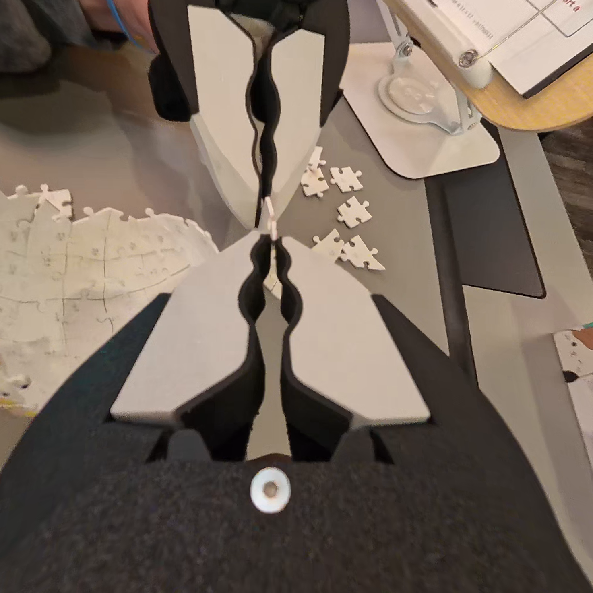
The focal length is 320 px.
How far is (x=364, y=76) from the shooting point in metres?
0.395

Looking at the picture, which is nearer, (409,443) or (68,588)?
(68,588)

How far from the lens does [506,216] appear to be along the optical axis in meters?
0.368

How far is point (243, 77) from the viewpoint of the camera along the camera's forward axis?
130 millimetres

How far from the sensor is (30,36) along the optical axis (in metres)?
0.210

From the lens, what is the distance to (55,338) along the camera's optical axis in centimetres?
19.8

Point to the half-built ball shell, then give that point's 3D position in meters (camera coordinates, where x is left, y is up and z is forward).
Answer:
(55, 280), at (0.160, 0.012, 0.203)

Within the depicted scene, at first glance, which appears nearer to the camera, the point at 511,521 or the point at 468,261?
the point at 511,521

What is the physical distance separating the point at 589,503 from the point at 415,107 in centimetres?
40.6

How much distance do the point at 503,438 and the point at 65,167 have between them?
1.097 feet

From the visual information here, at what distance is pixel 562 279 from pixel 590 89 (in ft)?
0.675

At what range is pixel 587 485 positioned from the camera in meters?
0.282

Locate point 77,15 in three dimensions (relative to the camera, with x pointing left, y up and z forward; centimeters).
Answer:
(15.0, 19.3, 19.2)

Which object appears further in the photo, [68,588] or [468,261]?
[468,261]

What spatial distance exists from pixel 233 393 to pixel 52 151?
312 mm

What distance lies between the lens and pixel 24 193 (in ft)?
0.539

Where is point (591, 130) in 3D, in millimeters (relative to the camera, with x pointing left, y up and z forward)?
(-1565, 905, 1772)

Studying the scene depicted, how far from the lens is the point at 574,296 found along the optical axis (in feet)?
1.151
